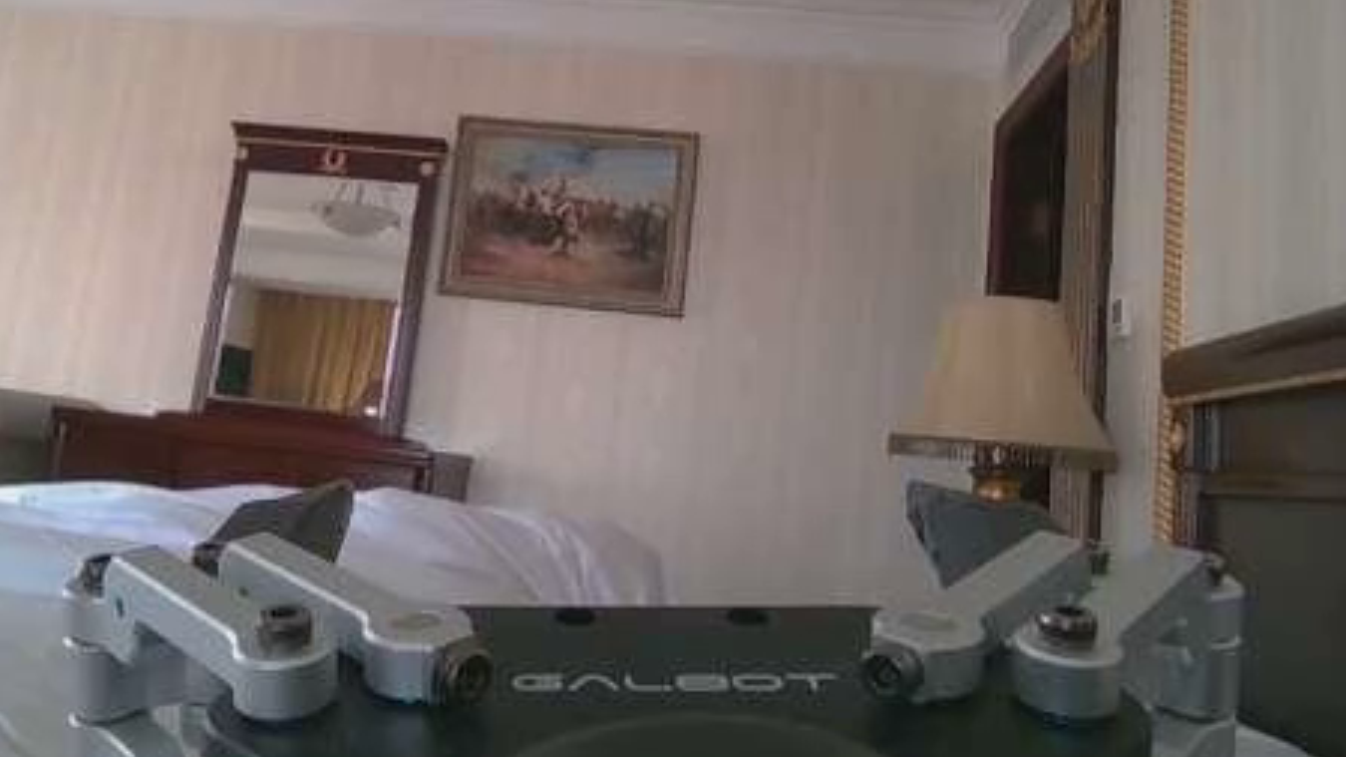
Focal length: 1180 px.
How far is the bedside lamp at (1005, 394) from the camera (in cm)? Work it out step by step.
Actual size ~ 35.7 cm
Endpoints: (897, 432), (1075, 371)
Size in pixels = sqrt((1075 - 897)**2 + (432 - 371)**2) = 188 px
Depth = focal length * actual size / size in pixels = 1180 * 35.7 / 188 = 224.1 cm
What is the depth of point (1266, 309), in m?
1.684
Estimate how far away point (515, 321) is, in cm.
376.9
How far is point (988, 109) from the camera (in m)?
3.709
